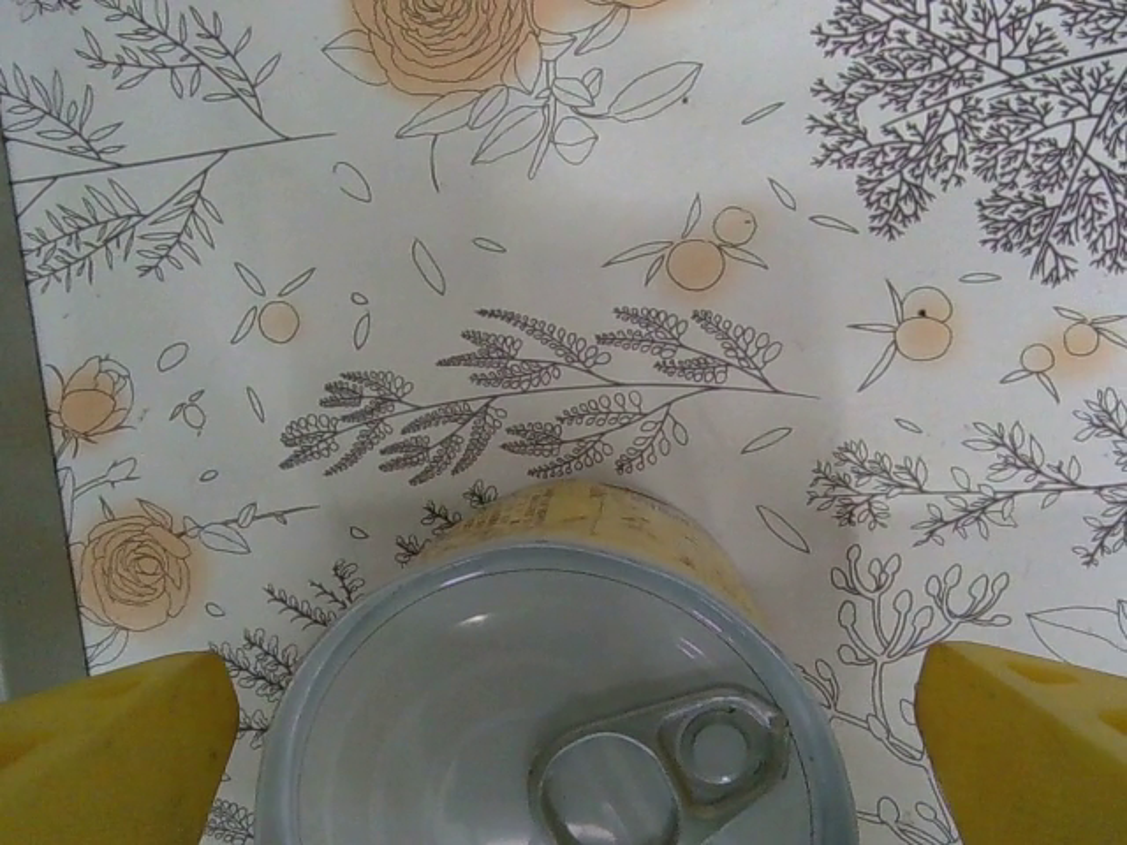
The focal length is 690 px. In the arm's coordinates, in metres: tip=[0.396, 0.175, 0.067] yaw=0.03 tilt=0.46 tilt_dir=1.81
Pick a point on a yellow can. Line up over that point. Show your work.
Yellow can: at (564, 687)
Where the gripper would land: (577, 683)
Error right in the image ≈ 0.000 m
Error up in the image ≈ 0.002 m
Image right, in the arm's axes = (cos(yaw), sin(yaw)) = (cos(0.03), sin(0.03)) = (1.000, 0.030)
Image up, in the arm's axes = (-sin(yaw), cos(yaw)) = (-0.030, 1.000)
Move = error right * image right + error up * image up = 0.000 * (1.000, 0.030) + 0.002 * (-0.030, 1.000) = (0.000, 0.002) m
Goal = tip + move = (0.396, 0.175) + (0.000, 0.002) = (0.396, 0.177) m
Length of the move = sqrt(0.000^2 + 0.002^2) = 0.002 m
Lined up to begin with (within 0.02 m)? 0.002 < 0.02, so yes
